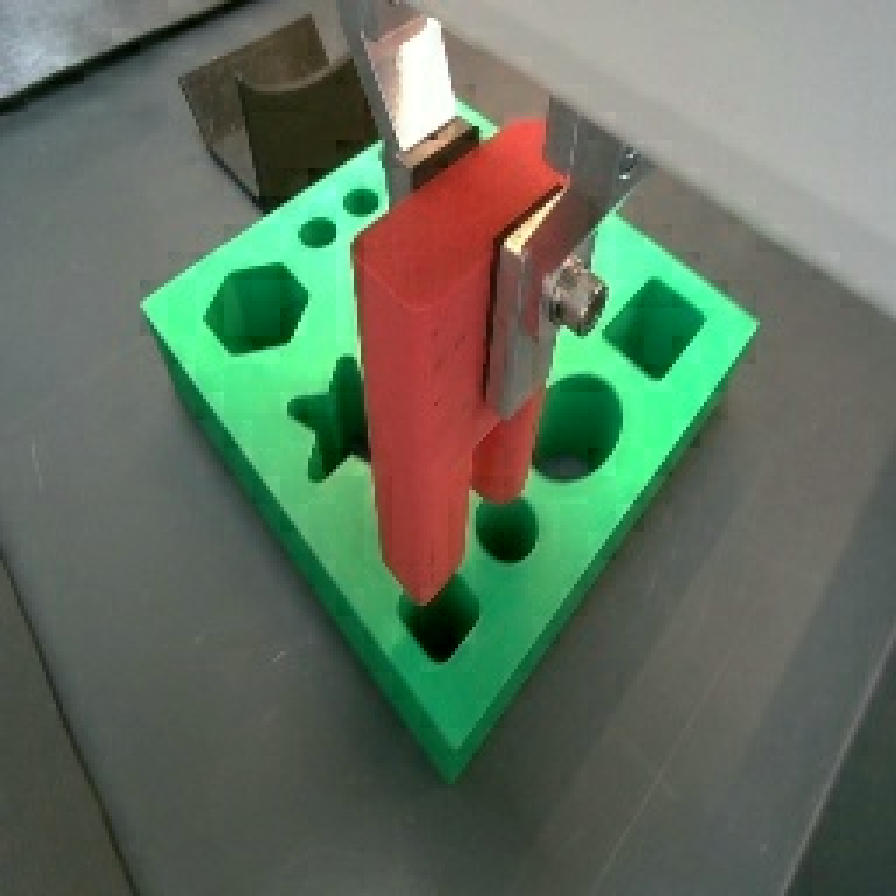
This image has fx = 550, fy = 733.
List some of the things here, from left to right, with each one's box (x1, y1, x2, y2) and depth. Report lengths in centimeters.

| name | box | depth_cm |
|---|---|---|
| green shape sorter board | [144, 147, 756, 780] | 32.2 |
| dark brown curved bracket | [182, 18, 378, 210] | 35.4 |

